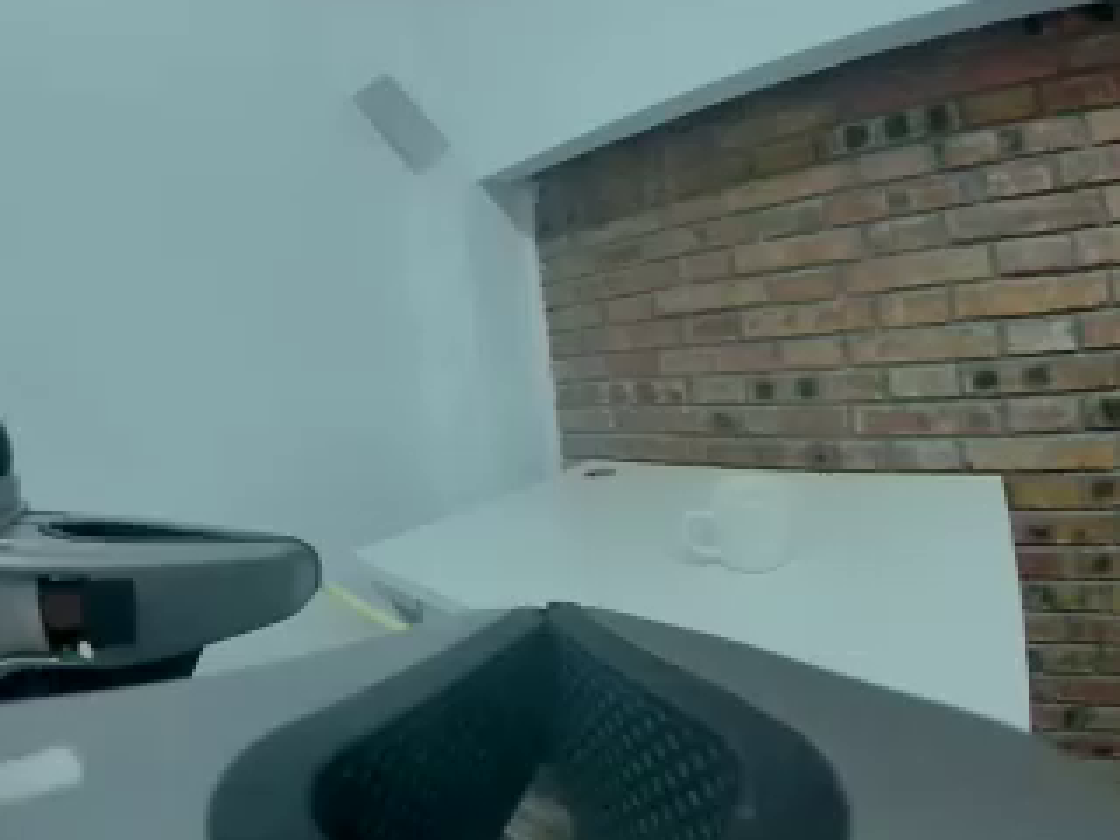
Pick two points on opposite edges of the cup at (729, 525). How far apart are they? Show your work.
Real size ≈ 11.9 cm
Edges: (684, 525), (789, 525)
Size in pixels = 789 − 684 = 105 px
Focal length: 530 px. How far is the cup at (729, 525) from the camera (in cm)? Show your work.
Distance = focal length × real size ÷ size in pixels = 530 × 11.9 ÷ 105 = 60.1 cm
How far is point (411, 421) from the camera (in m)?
1.132
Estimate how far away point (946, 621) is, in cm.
38.1
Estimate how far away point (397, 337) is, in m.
1.132
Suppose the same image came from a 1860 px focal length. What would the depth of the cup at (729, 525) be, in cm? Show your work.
Distance = focal length × real size ÷ size in pixels = 1860 × 11.9 ÷ 105 = 210.8 cm
